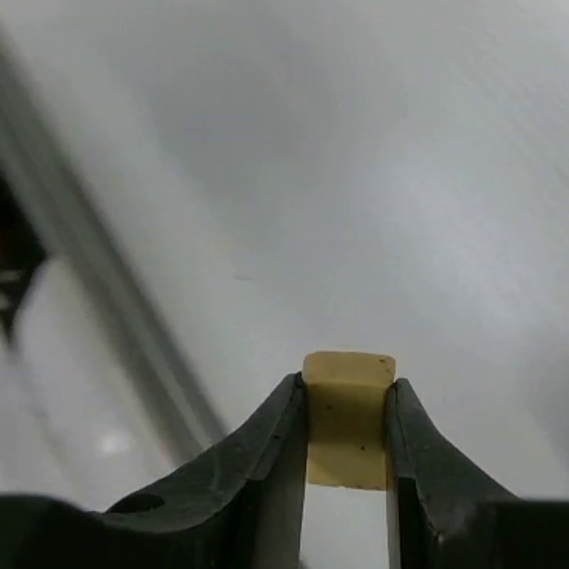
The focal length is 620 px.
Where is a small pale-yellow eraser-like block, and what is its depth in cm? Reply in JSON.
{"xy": [346, 382], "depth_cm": 13.6}
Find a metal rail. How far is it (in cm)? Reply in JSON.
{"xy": [50, 191], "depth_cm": 45.0}
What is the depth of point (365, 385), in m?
0.136
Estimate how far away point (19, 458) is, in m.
0.565
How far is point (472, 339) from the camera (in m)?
0.256
